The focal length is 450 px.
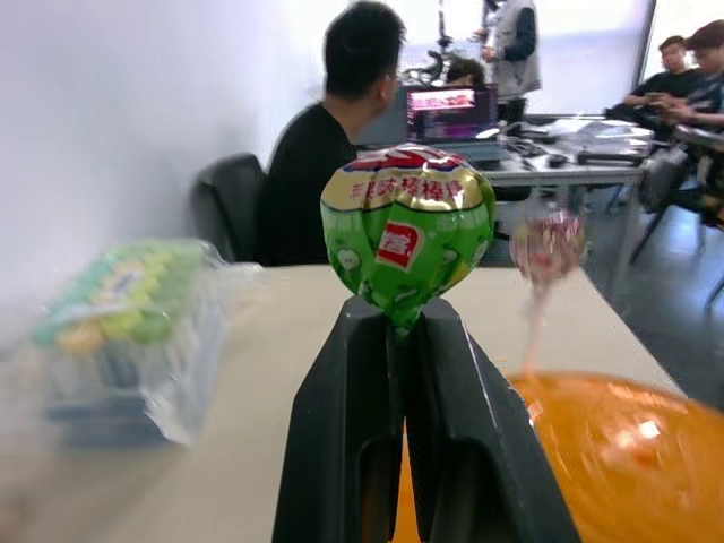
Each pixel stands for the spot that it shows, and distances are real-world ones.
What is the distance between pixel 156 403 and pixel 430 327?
0.388 m

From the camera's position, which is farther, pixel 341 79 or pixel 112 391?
pixel 341 79

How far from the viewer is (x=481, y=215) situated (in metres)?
0.075

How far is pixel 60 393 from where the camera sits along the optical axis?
1.316ft

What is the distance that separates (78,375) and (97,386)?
0.062ft

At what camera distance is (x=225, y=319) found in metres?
0.541

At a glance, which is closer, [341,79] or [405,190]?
[405,190]

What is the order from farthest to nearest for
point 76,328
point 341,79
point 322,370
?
point 341,79 > point 76,328 > point 322,370

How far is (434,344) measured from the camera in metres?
0.073

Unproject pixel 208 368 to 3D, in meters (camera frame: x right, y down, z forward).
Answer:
(-0.166, 0.103, 0.481)

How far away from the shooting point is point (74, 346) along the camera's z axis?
1.247 ft

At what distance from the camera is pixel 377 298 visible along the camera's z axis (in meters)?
0.079

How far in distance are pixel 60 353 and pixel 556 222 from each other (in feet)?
1.329

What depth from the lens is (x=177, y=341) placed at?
15.98 inches

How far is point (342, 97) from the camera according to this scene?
38.93 inches

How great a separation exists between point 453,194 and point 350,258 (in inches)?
0.82

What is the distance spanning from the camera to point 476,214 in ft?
0.244

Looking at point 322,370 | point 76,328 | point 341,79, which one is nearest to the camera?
point 322,370

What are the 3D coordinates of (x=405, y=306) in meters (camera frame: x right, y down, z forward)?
(0.008, 0.006, 0.078)

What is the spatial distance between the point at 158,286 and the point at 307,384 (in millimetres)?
418

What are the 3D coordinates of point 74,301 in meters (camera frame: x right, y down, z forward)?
(-0.261, 0.026, 0.400)

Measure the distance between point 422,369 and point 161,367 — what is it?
1.256 feet

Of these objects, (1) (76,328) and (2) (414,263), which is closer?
(2) (414,263)
